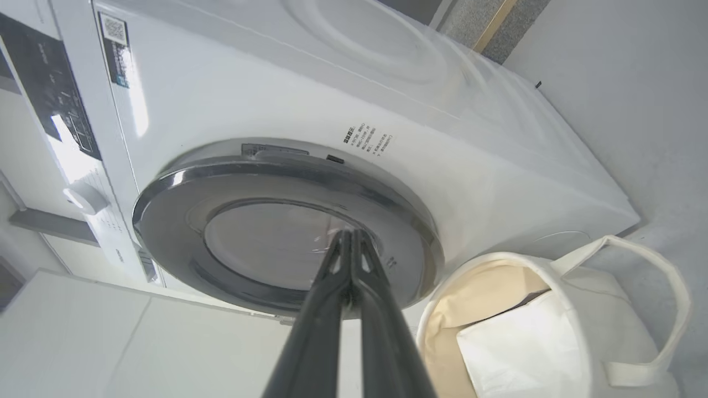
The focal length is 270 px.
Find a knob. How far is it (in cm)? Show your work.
Position in the image: (86, 199)
Endpoints: (70, 184), (100, 211)
Span in the image = √((100 − 70)² + (211 − 184)²) = 40 px
Real span ≈ 5.8 cm
Depth = focal length × real span / span in the image = 270 × 5.8 / 40 = 39.1 cm
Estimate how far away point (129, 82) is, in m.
0.269
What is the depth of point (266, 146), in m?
0.289
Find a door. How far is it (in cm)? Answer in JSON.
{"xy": [249, 182], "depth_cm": 30.7}
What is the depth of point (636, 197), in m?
0.417
